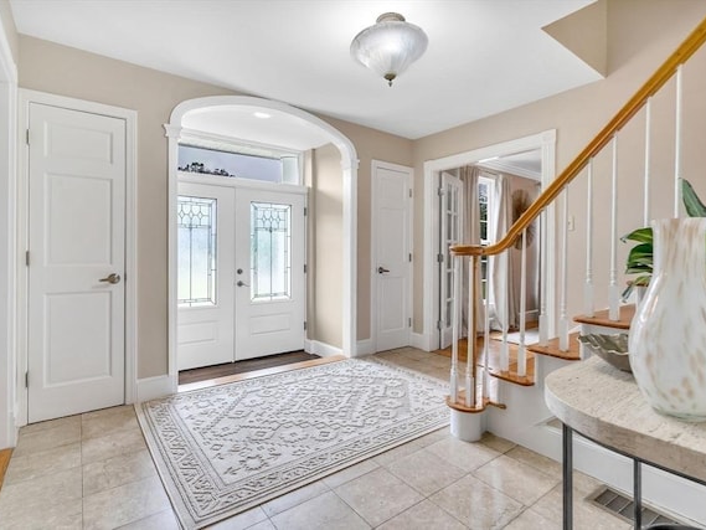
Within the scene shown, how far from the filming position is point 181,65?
8.98 ft

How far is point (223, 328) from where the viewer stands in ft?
12.9

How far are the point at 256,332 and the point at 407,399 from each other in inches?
79.2

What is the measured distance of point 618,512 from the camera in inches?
61.8

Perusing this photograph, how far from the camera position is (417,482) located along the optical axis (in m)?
1.80

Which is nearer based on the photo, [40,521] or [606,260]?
[40,521]

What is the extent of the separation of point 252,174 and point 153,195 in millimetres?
1629

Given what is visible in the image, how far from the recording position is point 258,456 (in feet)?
6.64

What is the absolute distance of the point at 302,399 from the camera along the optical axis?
2795 millimetres

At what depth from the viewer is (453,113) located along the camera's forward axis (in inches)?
141

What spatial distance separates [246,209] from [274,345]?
1546mm

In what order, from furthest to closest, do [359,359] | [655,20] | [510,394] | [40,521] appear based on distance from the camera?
[359,359] > [655,20] > [510,394] > [40,521]

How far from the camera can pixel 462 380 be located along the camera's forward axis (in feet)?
9.64

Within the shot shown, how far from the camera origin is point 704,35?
145 cm

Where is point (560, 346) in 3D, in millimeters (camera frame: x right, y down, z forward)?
(1067, 421, 1911)

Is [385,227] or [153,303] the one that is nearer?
[153,303]

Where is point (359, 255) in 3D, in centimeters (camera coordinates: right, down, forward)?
(7, -11, 397)

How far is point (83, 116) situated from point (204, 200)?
1.33 meters

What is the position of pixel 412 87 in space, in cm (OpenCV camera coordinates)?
(48, -144, 303)

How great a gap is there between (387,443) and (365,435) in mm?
157

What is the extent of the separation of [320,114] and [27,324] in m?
2.82

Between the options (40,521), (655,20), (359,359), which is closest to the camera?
(40,521)

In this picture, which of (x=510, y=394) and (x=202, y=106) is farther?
(x=202, y=106)
